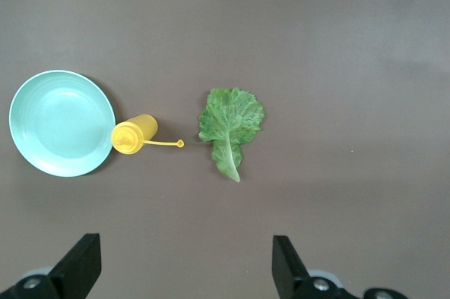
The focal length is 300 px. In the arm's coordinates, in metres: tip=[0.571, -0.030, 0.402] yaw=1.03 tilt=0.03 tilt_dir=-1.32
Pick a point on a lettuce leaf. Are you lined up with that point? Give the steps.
Lettuce leaf: pixel (231, 118)
Where the gripper would land: (205, 138)
Offset right in the picture ≈ 0.048 m
Offset up in the picture ≈ 0.037 m
Picture right, in the arm's axes = (cos(yaw), sin(yaw)) = (cos(1.03), sin(1.03)) = (0.515, 0.857)
Picture up, in the arm's axes = (-sin(yaw), cos(yaw)) = (-0.857, 0.515)
Move = offset right × picture right + offset up × picture up = 0.048 × (0.515, 0.857) + 0.037 × (-0.857, 0.515) = (-0.007, 0.060) m
Target = tip + move = (0.571, -0.030) + (-0.007, 0.060) = (0.564, 0.030) m
Length of the move = √((-0.007)² + 0.060²) = 0.060 m
Lined up (within 0.02 m)? 0.060 ≥ 0.02, so no
